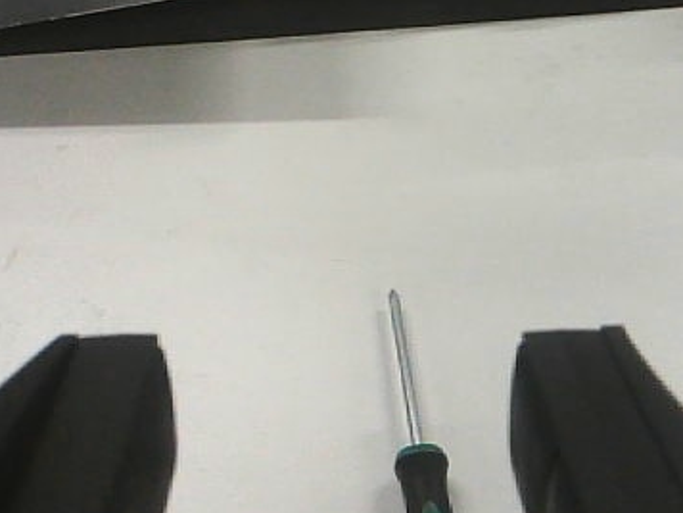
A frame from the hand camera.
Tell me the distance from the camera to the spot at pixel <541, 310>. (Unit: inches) 20.8
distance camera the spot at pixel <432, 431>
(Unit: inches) 19.0
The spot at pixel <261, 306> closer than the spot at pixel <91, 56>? yes
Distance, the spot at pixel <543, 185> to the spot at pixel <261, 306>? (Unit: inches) 7.6
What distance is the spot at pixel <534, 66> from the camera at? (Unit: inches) 26.1
